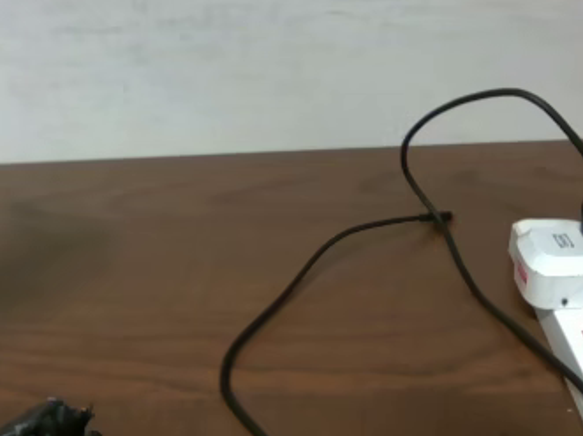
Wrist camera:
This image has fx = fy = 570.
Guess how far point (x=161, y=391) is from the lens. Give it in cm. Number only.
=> 34
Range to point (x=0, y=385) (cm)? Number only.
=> 36
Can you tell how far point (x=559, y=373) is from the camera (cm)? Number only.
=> 31
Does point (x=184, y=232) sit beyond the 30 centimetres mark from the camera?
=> yes
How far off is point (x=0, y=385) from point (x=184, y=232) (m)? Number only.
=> 0.19
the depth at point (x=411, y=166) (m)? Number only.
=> 0.56
